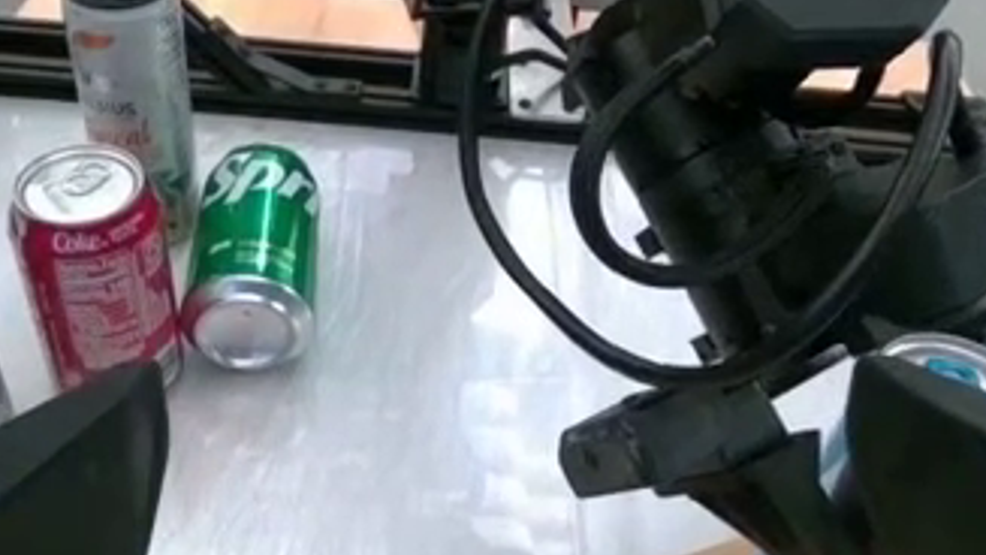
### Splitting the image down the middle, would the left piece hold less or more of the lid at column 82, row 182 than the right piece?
More.

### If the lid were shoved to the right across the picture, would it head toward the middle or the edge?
The middle.

